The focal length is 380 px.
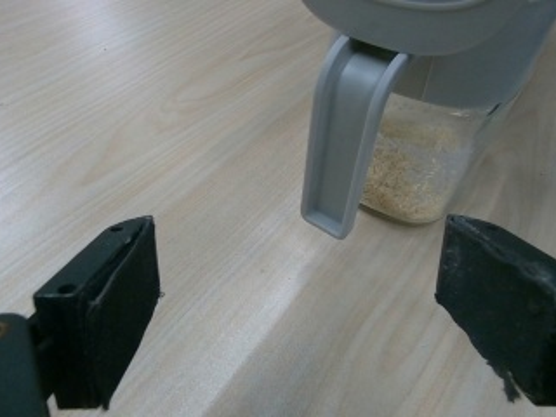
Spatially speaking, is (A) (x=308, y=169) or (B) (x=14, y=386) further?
(A) (x=308, y=169)

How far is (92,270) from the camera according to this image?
68 mm

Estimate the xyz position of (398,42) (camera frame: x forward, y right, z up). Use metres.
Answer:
(0.107, 0.034, 0.047)

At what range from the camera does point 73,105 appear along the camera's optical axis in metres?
0.255

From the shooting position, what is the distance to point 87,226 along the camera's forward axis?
184mm

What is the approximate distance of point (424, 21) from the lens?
100 millimetres

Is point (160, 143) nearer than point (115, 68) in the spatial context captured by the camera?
Yes

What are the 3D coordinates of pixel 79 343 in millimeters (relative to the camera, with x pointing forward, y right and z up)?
(62, -33, -23)

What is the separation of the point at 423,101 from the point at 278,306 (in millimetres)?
96

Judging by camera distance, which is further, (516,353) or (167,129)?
(167,129)

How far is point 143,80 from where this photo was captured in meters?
0.276

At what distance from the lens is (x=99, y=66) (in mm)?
291

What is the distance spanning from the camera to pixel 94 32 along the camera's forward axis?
0.332 m

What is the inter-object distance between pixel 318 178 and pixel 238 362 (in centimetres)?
7.5

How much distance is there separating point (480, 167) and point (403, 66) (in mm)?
127

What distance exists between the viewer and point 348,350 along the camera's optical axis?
0.144m

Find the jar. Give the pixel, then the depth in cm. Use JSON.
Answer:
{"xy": [423, 157], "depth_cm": 15.2}

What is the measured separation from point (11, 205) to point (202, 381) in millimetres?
141
